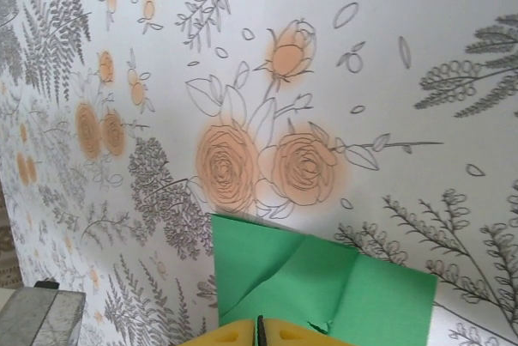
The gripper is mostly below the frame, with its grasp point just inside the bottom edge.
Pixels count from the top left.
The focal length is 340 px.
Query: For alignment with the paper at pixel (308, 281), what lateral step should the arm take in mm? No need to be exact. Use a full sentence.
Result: The left/right displacement of the paper at pixel (308, 281) relative to the tool tip is 19 mm right.
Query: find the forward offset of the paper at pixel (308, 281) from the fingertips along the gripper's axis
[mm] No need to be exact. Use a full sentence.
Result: The paper at pixel (308, 281) lies ahead of the gripper tips, along the gripper axis, by 30 mm.
